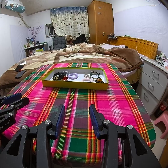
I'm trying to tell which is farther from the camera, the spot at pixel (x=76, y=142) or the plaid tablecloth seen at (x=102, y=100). The plaid tablecloth seen at (x=102, y=100).
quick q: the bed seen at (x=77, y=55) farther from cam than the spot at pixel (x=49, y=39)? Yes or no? No.
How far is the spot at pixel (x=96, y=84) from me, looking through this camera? 29.3 cm.
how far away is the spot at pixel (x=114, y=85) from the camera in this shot 33.7 cm.
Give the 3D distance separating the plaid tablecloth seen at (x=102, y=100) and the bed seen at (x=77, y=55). 87.7 cm.
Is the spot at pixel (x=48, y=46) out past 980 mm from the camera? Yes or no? Yes.
